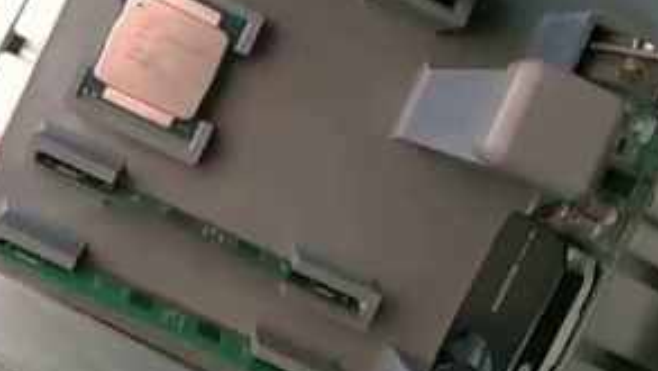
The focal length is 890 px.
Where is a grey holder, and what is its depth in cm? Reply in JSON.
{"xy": [335, 156], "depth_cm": 35.4}
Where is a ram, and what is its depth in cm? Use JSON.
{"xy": [153, 313], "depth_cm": 33.6}
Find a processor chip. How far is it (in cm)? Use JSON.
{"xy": [160, 59], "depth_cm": 34.0}
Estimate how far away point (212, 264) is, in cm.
35.4
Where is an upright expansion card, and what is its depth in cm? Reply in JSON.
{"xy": [513, 313], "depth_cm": 29.4}
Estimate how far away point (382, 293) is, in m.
0.353
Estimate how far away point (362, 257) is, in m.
0.353
